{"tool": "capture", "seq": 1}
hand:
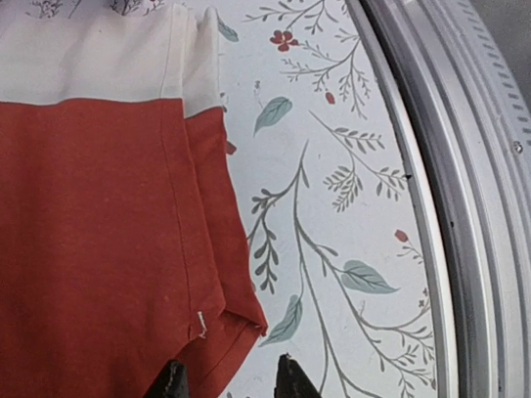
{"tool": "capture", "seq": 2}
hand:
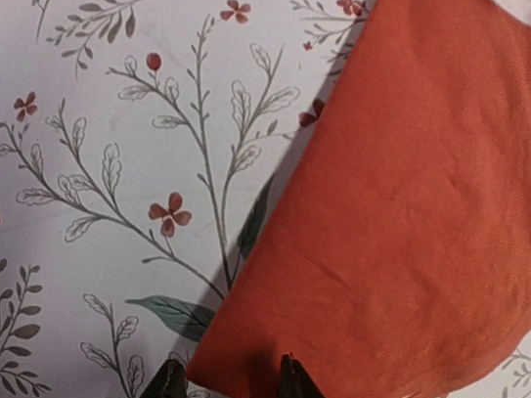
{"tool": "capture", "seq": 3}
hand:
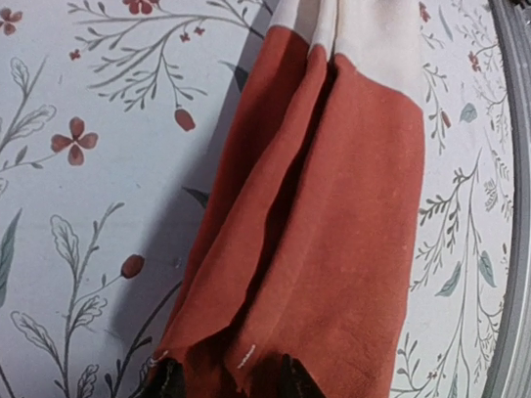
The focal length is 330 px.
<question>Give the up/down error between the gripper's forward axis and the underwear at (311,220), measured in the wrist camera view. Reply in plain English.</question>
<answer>It's 4.3 centimetres up.</answer>
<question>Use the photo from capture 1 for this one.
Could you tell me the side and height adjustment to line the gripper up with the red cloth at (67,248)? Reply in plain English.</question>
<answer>That's 7.6 centimetres left and 0.8 centimetres up.</answer>
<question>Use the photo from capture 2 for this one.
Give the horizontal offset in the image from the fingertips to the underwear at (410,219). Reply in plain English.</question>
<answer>6.3 centimetres right, more or less.</answer>
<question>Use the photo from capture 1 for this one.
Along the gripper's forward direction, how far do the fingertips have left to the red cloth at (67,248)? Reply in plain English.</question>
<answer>About 5.6 centimetres.</answer>
